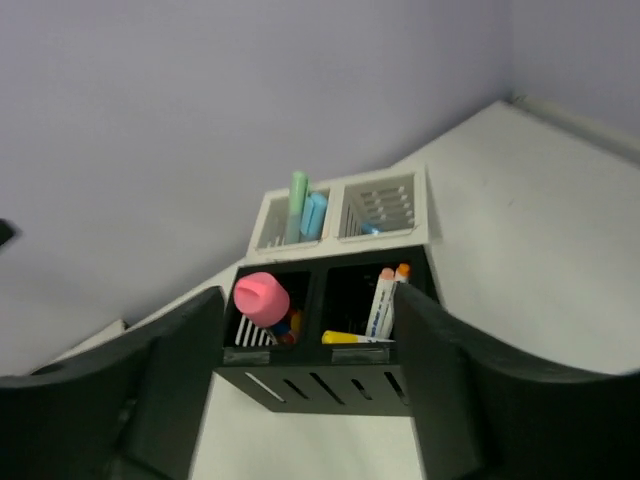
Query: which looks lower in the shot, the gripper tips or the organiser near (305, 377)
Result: the organiser near (305, 377)
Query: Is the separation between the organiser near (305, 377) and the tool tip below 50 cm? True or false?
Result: true
